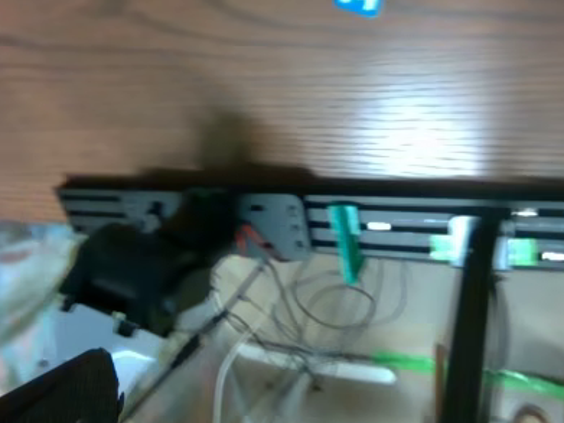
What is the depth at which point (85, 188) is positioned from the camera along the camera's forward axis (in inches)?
20.87

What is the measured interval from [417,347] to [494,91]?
1.426 m

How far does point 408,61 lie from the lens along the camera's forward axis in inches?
13.22

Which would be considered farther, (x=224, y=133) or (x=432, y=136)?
(x=224, y=133)

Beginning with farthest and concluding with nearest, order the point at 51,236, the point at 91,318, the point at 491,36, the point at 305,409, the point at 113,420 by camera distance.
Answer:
the point at 305,409
the point at 51,236
the point at 91,318
the point at 491,36
the point at 113,420

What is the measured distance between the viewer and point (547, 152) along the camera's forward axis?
0.324 meters

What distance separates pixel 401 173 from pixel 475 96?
0.284 ft

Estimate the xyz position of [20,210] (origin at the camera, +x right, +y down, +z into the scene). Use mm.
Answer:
(-323, -2, 626)

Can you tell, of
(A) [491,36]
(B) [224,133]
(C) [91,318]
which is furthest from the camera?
(B) [224,133]

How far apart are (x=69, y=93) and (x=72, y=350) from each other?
0.266 metres

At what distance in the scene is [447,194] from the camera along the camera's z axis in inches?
14.46

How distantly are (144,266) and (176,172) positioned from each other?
6.03 inches

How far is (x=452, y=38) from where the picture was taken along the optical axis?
31.5cm

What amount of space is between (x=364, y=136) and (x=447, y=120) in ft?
0.226

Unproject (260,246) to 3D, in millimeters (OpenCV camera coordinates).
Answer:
(-19, 33, 450)

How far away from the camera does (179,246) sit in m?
0.384

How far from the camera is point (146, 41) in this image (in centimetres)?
42.3

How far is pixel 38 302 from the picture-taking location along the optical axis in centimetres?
126.7

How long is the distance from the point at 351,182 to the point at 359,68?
0.325ft

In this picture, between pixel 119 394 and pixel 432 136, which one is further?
pixel 432 136

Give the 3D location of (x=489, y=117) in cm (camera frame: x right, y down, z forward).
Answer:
(15.3, -6.9, 32.9)

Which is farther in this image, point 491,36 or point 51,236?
point 51,236

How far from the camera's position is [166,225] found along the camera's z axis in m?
0.415
